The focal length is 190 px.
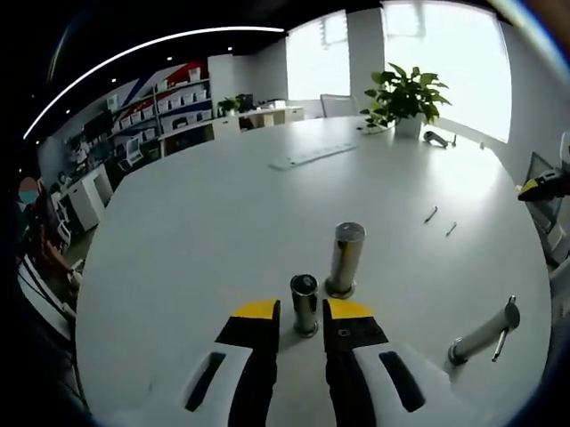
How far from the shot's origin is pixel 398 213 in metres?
0.238

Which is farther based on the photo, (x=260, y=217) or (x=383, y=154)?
(x=383, y=154)

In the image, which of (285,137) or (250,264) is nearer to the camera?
(250,264)

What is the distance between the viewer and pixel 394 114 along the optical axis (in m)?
0.633

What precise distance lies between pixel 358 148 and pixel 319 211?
350 millimetres

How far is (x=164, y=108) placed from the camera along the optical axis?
307.9 centimetres

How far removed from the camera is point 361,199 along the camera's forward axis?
270 millimetres

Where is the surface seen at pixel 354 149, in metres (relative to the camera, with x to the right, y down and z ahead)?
(0.155, -0.195, 0.494)

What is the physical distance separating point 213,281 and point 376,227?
0.192m

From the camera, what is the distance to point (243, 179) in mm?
351

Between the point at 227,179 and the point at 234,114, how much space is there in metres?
2.977

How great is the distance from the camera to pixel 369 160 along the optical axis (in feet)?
1.356

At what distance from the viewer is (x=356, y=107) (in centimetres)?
159.6

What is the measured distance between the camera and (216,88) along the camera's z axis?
3.693 metres

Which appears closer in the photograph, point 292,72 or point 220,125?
point 220,125

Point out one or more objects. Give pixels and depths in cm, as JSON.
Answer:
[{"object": "taller bare pin", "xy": [345, 255], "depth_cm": 11.8}, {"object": "small upright metal pin", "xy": [305, 302], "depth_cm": 9.0}]

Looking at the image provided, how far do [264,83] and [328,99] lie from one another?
381.6cm

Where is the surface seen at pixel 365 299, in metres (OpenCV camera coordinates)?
(0.056, 0.069, 0.143)
